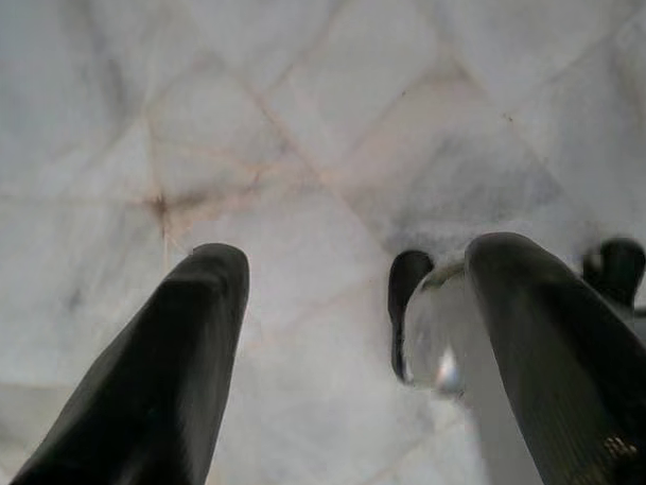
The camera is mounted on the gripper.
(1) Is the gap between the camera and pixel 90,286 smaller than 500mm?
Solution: No
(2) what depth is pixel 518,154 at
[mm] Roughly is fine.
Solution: Estimated at 585mm.
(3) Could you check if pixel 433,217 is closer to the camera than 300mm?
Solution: No
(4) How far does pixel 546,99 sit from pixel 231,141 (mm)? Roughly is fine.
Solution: Roughly 443mm in a straight line.
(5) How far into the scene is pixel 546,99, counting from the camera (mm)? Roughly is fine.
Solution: Roughly 575mm.
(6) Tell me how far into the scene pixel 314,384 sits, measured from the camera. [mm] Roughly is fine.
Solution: Roughly 641mm from the viewpoint.
